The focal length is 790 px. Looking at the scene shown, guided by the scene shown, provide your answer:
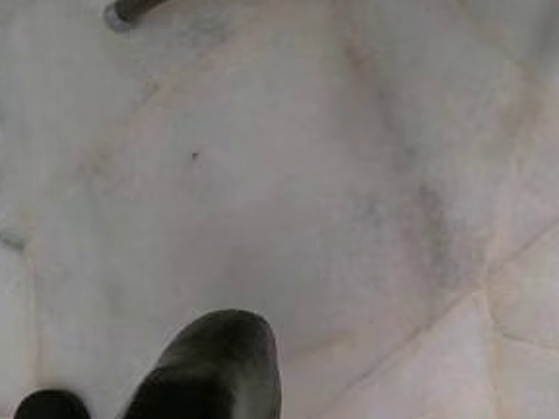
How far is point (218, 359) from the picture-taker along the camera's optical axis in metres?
0.077

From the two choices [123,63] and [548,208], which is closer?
[548,208]

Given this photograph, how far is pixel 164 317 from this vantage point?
65.8cm

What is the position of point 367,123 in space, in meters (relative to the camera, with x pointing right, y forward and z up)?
(0.075, 0.665, 0.071)

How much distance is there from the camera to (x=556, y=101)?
0.637 metres

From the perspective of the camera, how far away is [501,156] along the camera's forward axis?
2.086ft

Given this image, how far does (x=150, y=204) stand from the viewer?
68.6 cm

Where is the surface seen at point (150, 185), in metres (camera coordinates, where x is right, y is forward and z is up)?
(-0.111, 0.690, 0.019)

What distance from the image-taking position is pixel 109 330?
664 mm

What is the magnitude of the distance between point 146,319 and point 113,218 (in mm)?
95

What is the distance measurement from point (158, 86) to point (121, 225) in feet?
0.423

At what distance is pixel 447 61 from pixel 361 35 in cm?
7.7

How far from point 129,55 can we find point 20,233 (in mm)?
187

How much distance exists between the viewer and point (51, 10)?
2.471 feet

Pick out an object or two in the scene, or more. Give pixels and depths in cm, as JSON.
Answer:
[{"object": "floor", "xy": [276, 119], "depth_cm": 68.2}]

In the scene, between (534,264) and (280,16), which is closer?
(534,264)

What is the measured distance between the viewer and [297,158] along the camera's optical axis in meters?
0.670
